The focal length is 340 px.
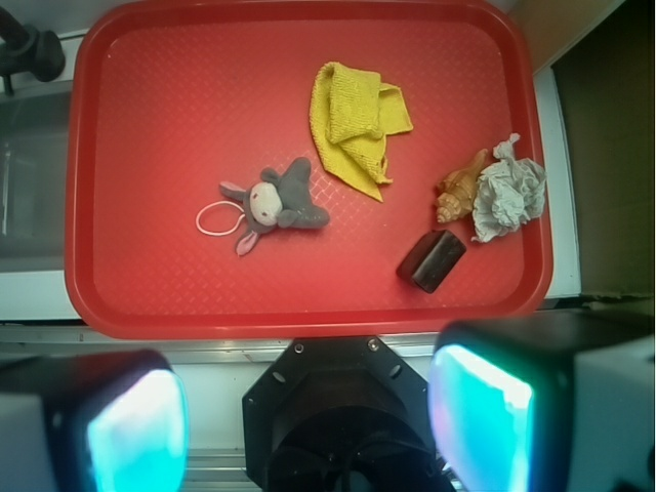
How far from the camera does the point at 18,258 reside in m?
0.28

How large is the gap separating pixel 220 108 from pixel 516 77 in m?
0.26

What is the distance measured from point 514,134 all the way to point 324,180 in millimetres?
165

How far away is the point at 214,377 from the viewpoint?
27.9 cm

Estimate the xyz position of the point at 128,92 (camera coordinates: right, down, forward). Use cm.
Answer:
(-16.1, -13.9, 28.6)

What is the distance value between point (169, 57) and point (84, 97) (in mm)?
81

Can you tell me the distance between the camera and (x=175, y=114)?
28.6cm

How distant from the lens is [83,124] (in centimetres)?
27.3

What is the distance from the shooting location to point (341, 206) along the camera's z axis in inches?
11.14

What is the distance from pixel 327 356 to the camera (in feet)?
0.87

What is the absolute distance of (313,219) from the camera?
0.838ft

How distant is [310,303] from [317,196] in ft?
0.29

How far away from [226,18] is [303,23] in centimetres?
7.0

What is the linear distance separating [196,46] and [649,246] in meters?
0.40

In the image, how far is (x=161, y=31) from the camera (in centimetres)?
29.0

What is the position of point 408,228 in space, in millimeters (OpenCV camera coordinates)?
(81, -19, 284)

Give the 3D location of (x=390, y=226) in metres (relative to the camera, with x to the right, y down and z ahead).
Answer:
(0.066, -0.021, 0.283)

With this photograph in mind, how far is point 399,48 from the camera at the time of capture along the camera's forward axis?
29.1 cm
